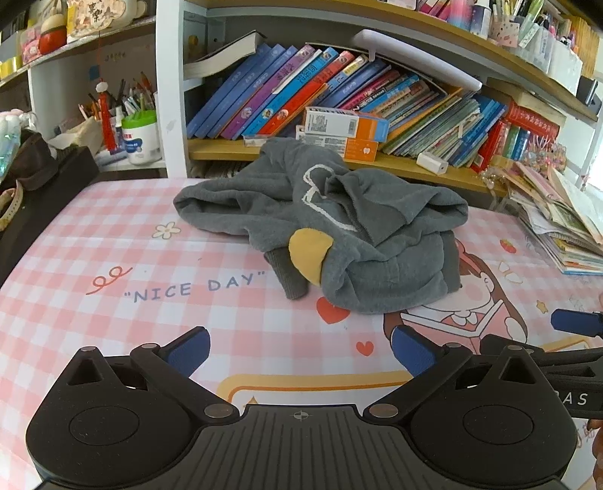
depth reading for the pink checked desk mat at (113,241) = 31 cm
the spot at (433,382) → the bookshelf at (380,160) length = 48 cm
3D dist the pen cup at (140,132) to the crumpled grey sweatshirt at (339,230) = 44 cm
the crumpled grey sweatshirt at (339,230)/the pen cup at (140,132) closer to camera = The crumpled grey sweatshirt
